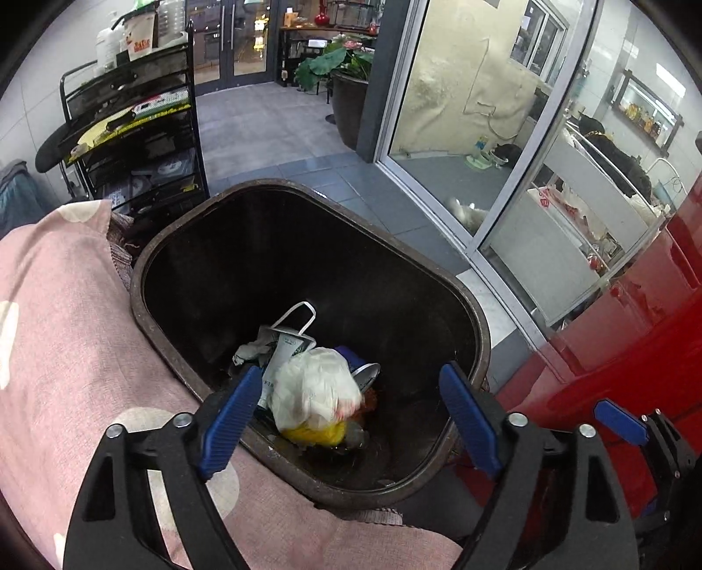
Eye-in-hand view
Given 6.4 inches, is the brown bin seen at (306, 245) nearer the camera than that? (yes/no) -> No
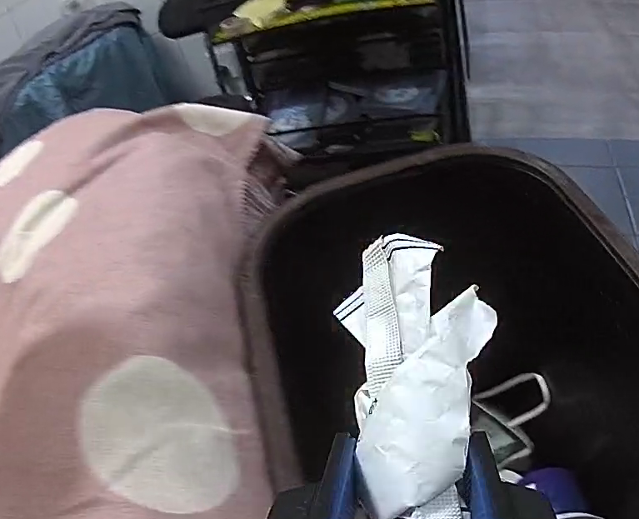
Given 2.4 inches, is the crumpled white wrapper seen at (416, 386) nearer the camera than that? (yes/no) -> No
